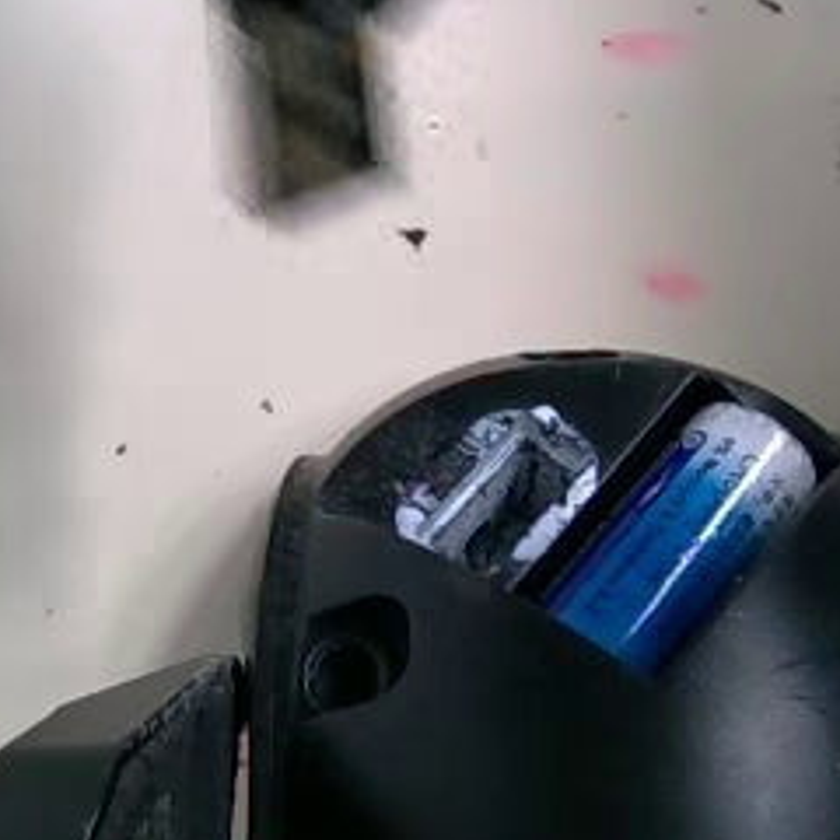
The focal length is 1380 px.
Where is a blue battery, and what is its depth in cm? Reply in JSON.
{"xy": [680, 537], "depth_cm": 10.1}
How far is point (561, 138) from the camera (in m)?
0.148
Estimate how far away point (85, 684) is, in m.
0.112
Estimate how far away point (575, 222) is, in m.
0.142
